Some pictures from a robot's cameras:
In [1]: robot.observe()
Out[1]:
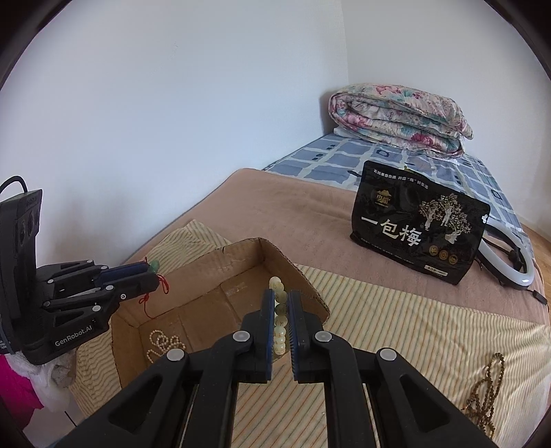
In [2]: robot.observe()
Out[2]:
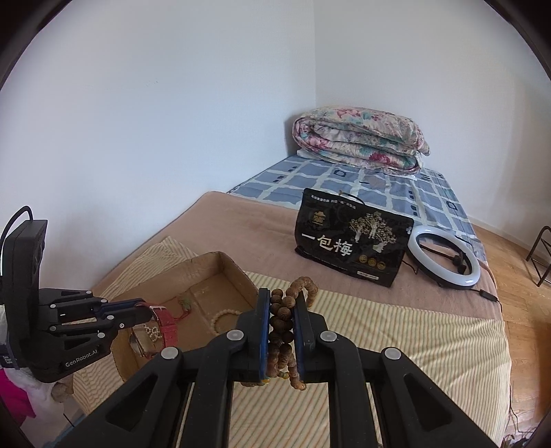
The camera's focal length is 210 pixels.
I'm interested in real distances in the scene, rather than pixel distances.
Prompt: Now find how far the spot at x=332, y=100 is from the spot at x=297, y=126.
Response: 55.7 centimeters

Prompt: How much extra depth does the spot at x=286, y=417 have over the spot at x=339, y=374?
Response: 16.0 centimeters

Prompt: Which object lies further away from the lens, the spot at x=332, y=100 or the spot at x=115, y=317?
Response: the spot at x=332, y=100

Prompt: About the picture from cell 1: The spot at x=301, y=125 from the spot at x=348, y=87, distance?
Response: 33.1 centimeters

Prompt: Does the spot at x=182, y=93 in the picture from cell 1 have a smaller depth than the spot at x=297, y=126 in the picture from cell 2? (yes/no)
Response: yes

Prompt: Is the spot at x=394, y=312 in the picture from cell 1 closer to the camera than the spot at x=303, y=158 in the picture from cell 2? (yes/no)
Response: yes

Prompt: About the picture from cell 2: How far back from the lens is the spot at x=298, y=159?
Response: 114.5 centimeters

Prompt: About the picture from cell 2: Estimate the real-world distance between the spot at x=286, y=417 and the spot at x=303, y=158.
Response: 119.1 centimeters

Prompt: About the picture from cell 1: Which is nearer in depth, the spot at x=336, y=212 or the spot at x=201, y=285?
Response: the spot at x=201, y=285

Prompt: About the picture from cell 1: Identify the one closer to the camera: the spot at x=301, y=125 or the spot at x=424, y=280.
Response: the spot at x=424, y=280

